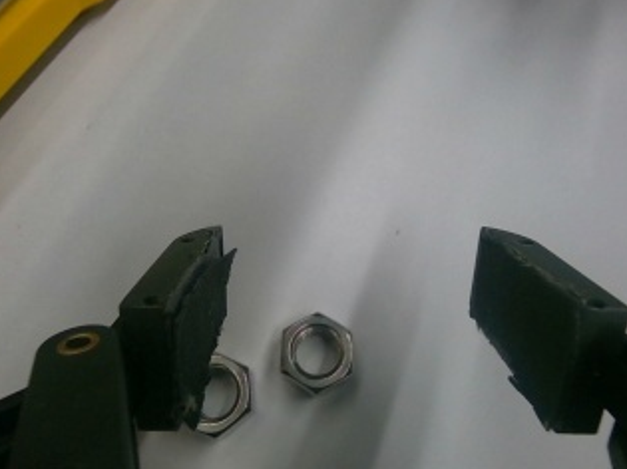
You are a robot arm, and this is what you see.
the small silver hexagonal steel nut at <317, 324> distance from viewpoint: 5 in.
